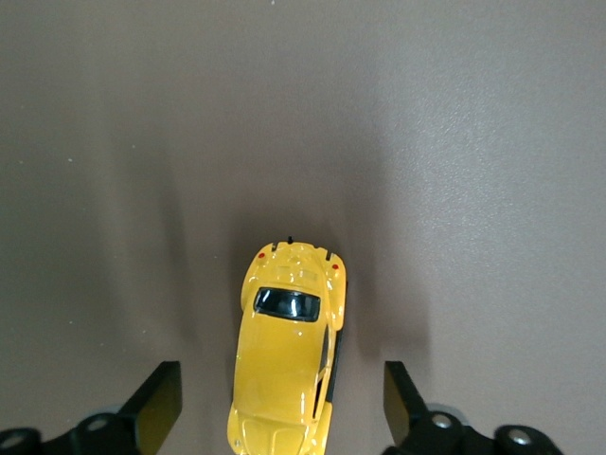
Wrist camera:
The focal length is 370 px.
Distance from the end of the fingers to the car seen at (287, 355), please. Use millimetres. Roughly is fine. -> 26 mm
